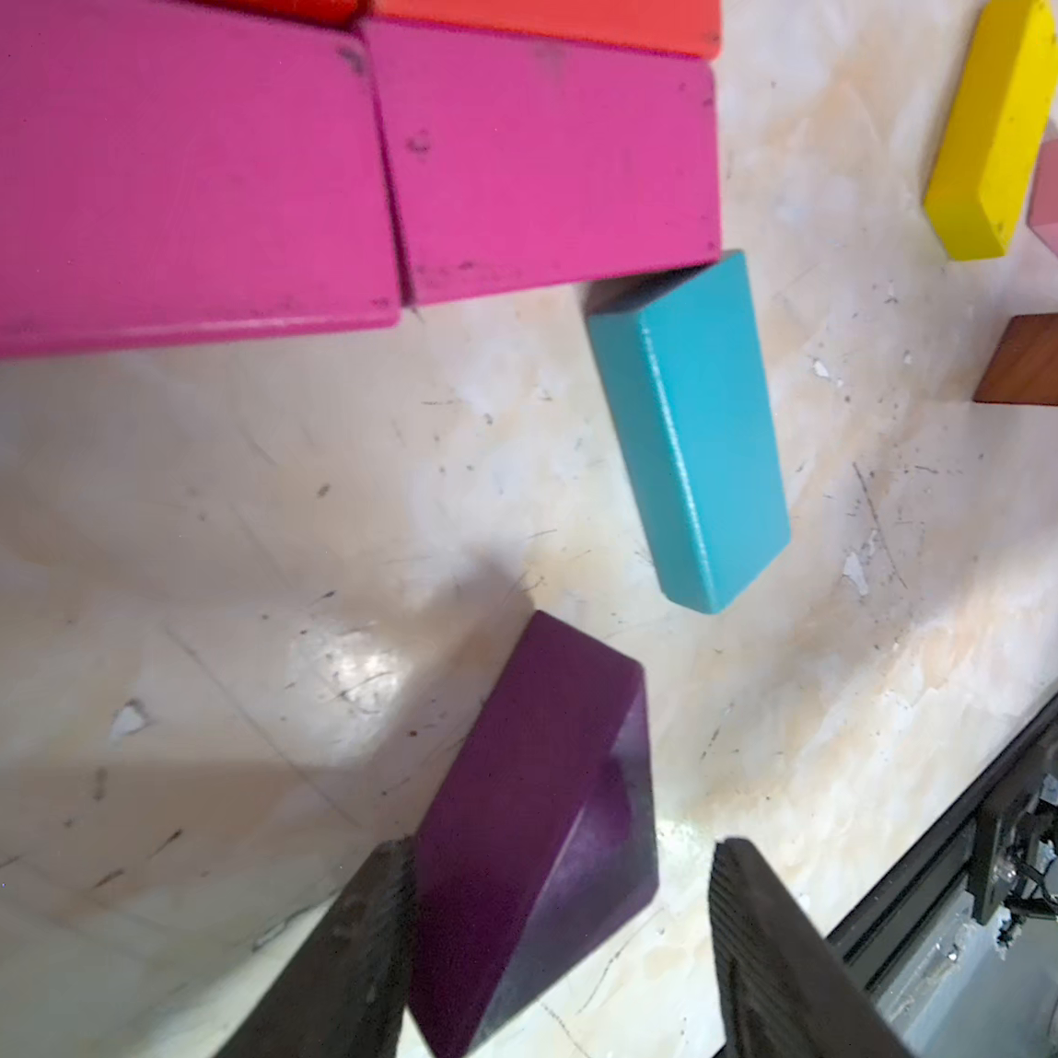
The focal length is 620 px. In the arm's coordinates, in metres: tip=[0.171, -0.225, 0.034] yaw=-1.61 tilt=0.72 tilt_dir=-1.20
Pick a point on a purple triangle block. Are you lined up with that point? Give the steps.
Purple triangle block: pixel (526, 824)
Where the gripper would land if lowered straight down: (554, 879)
Offset right in the picture ~ -0.002 m
Offset up in the picture ~ 0.007 m
Picture right, in the arm's axes = (cos(yaw), sin(yaw)) = (cos(-1.61), sin(-1.61)) = (-0.039, -0.999)
Picture up, in the arm's axes = (-sin(yaw), cos(yaw)) = (0.999, -0.039)
Move = offset right * picture right + offset up * picture up = -0.002 * (-0.039, -0.999) + 0.007 * (0.999, -0.039) = (0.007, 0.002) m
New position = tip + move = (0.171, -0.225) + (0.007, 0.002) = (0.178, -0.223) m
Length of the move = sqrt(0.007**2 + 0.002**2) = 0.007 m
Lined up (within 0.02 m)? 0.007 < 0.02, so yes
